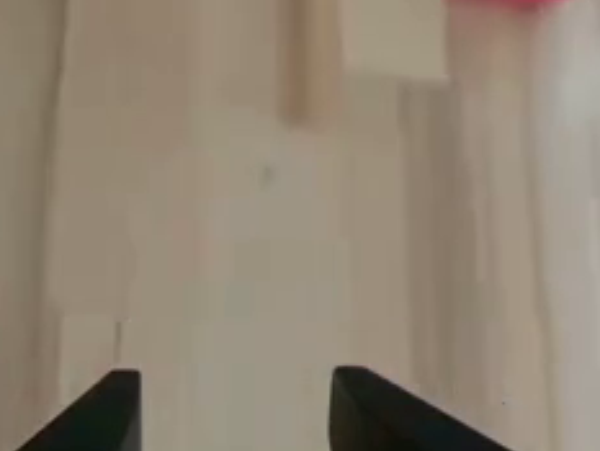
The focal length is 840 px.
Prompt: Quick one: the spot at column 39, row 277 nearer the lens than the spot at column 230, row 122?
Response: Yes

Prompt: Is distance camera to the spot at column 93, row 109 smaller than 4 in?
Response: No

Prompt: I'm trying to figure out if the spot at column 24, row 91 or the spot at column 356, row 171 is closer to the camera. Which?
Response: The spot at column 24, row 91

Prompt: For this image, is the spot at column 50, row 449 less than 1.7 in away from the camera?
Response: No

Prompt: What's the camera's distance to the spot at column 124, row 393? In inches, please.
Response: 3.7 in

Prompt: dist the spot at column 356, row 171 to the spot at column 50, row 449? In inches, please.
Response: 8.1 in

